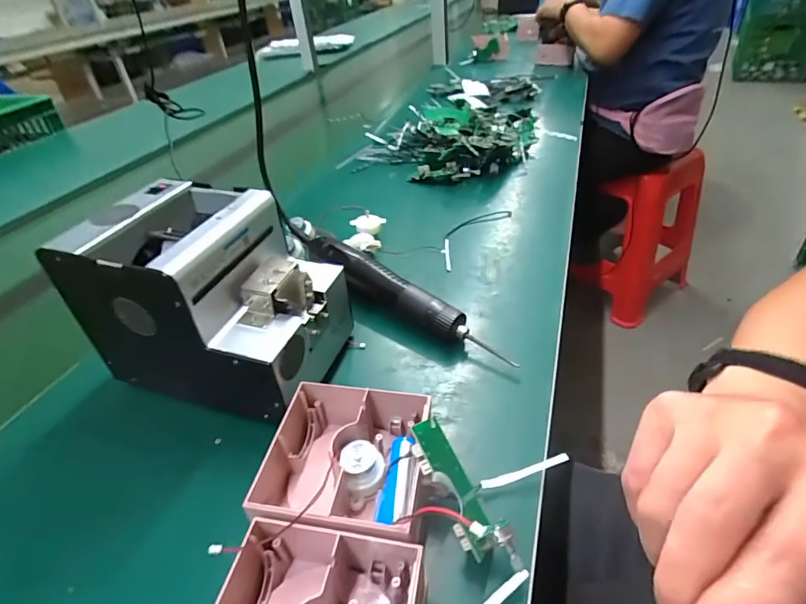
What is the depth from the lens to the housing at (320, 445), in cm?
31.3
